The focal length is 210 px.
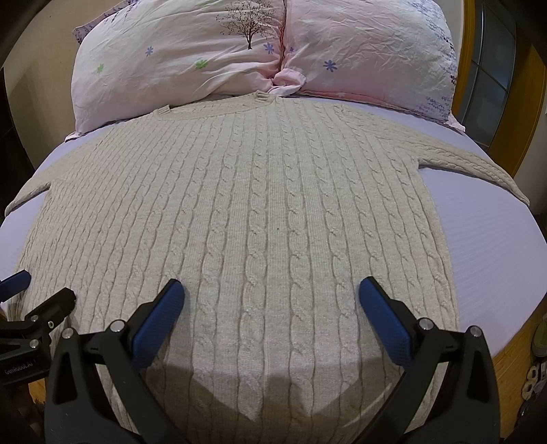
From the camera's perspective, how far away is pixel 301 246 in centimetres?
13.1

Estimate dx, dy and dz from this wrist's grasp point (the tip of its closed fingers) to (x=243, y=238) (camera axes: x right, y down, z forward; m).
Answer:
(-0.020, -0.027, 0.005)

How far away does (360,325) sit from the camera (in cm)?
9.9

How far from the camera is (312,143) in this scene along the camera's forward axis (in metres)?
0.202

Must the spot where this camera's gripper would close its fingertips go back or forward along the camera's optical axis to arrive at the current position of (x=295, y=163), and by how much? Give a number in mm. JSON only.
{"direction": "forward", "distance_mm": 52}

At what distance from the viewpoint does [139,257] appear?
0.403 ft

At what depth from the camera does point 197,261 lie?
0.124 meters

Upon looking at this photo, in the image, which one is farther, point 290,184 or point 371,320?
point 290,184

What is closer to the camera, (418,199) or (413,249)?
(413,249)

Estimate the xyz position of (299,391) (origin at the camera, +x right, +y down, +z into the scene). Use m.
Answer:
(0.013, 0.083, 0.078)

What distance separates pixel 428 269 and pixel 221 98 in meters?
0.357

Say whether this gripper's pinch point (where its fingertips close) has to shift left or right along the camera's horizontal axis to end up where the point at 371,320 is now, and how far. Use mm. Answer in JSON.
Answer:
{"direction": "right", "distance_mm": 51}

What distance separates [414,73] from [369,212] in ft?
1.079

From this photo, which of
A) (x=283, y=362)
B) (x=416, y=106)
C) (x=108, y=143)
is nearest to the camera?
(x=283, y=362)

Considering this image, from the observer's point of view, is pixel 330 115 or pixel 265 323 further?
pixel 330 115

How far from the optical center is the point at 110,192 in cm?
16.3

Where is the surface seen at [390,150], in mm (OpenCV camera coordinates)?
(135, -83, 203)

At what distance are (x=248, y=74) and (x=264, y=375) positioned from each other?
1.237 ft

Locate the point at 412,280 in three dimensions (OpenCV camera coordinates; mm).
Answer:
(92, 38, 112)

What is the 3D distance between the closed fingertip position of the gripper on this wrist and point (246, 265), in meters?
0.021

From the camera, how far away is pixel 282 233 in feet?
0.448

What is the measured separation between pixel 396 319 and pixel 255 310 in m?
0.071

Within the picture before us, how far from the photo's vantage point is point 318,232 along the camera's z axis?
5.39 inches

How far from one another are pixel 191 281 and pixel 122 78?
38.1 cm

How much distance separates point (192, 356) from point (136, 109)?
0.398m

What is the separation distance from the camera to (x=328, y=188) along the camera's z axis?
162 mm

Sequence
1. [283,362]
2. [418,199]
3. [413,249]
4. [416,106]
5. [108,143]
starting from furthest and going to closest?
[416,106], [108,143], [418,199], [413,249], [283,362]
